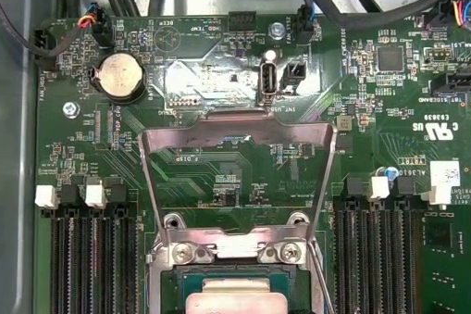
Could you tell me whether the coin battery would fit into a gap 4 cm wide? yes
